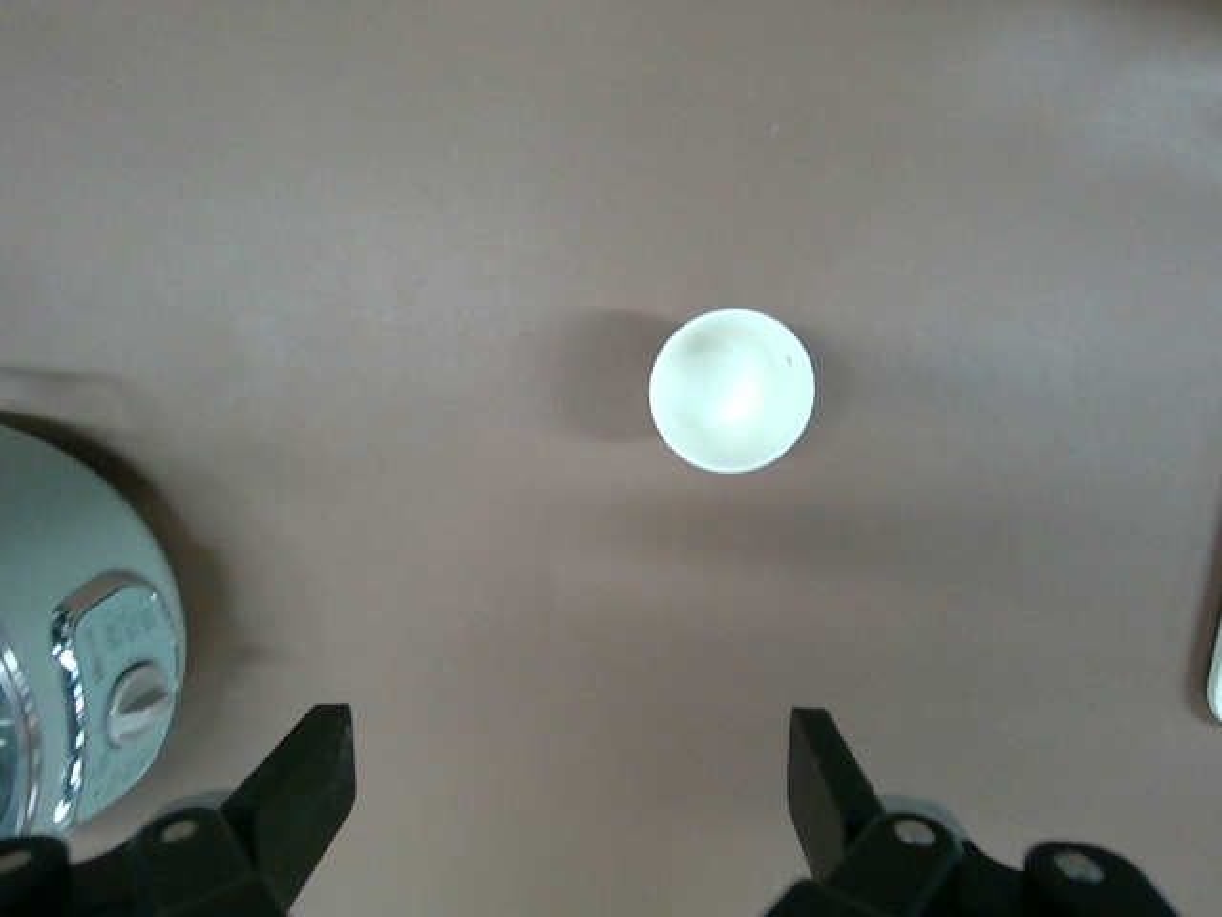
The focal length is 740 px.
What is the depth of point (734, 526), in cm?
44.5
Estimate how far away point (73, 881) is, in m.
0.101
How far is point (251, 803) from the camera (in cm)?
11.6
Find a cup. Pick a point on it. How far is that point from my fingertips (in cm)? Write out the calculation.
Where the fingertips would meet: pixel (570, 746), depth ≈ 16.4 cm
Cup: pixel (732, 383), depth ≈ 37.4 cm
Ahead = object depth - fingertip depth = 37.4 - 16.4 = 21.0 cm
Right of the fingertips ≈ 6.8 cm
Down from the fingertips ≈ -10.5 cm
Straight-line distance = √(ahead² + right² + down²) = √(21.0² + 6.8² + (-10.5)²) = 24.4 cm
